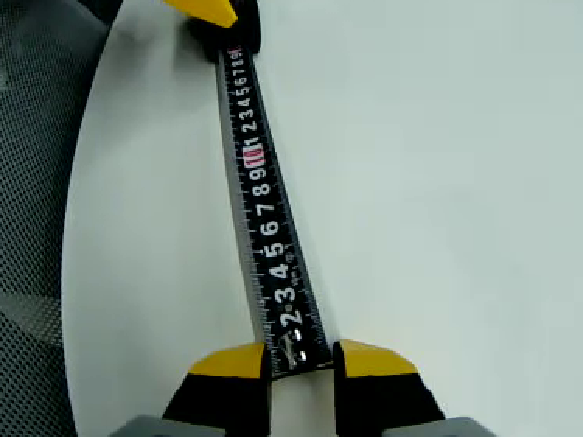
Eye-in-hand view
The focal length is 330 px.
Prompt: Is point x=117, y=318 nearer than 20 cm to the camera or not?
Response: Yep.

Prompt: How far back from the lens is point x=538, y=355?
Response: Its depth is about 11.6 cm.

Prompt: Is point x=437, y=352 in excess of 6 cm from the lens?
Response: Yep.

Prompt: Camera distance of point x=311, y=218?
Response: The camera is 15.7 cm from point x=311, y=218.

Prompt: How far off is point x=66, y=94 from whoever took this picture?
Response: I'd estimate 22.3 cm.

